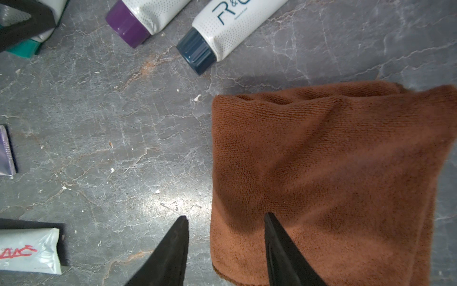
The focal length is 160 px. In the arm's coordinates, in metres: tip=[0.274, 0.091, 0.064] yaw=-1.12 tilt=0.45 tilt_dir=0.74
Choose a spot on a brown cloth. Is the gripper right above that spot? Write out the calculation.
Brown cloth: at (330, 156)
Spot straight below the gripper: (231, 208)
Offset right in the image ≈ 0.071 m
Offset up in the image ≈ 0.040 m
Image right, in the arm's axes = (cos(yaw), sin(yaw)) = (cos(-1.12), sin(-1.12)) = (0.436, -0.900)
Image up, in the arm's axes = (-sin(yaw), cos(yaw)) = (0.900, 0.436)
Move = offset right · image right + offset up · image up = 0.071 · (0.436, -0.900) + 0.040 · (0.900, 0.436) = (0.067, -0.046) m
New position = tip + move = (0.274, 0.091) + (0.067, -0.046) = (0.341, 0.045) m
Length of the move = √(0.067² + (-0.046)²) = 0.081 m
Lined up (within 0.02 m)? 0.081 ≥ 0.02, so no
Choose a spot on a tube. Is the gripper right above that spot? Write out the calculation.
Tube: at (227, 20)
Spot straight below the gripper: (231, 208)
Offset right in the image ≈ -0.002 m
Offset up in the image ≈ 0.127 m
Image right, in the arm's axes = (cos(yaw), sin(yaw)) = (cos(-1.12), sin(-1.12)) = (0.436, -0.900)
Image up, in the arm's axes = (-sin(yaw), cos(yaw)) = (0.900, 0.436)
Move = offset right · image right + offset up · image up = -0.002 · (0.436, -0.900) + 0.127 · (0.900, 0.436) = (0.113, 0.057) m
New position = tip + move = (0.274, 0.091) + (0.113, 0.057) = (0.387, 0.148) m
Length of the move = √(0.113² + 0.057²) = 0.127 m
Lined up (within 0.02 m)? 0.127 ≥ 0.02, so no
